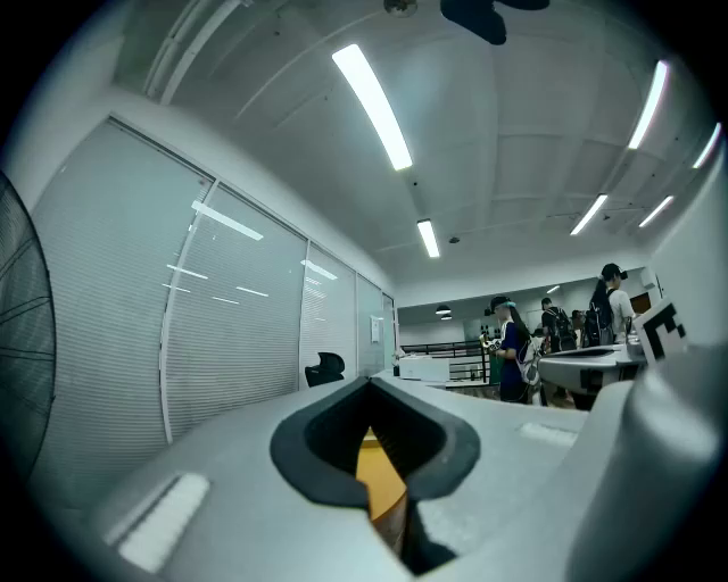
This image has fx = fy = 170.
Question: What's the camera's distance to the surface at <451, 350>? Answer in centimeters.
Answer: 577.5 cm

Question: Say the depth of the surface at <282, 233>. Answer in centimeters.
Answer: 151.3 cm

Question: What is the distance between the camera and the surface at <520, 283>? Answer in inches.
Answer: 120.2 in

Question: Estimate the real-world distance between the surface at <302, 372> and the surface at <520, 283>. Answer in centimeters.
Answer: 443.1 cm

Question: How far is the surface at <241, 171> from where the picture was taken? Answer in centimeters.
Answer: 111.1 cm

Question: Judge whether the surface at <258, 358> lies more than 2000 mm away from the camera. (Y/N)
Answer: N

